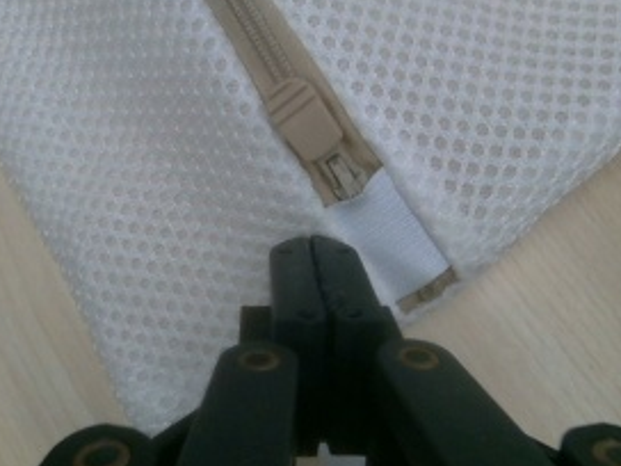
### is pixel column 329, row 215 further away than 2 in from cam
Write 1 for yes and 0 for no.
1

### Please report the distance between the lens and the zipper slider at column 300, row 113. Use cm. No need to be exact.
About 10 cm from the camera.

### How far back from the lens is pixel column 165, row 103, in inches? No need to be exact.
Depth: 4 in.

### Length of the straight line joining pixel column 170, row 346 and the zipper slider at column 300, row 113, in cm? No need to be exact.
It comes to 5 cm.

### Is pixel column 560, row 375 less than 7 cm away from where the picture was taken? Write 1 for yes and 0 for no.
0

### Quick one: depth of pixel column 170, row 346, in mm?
Looks like 97 mm.

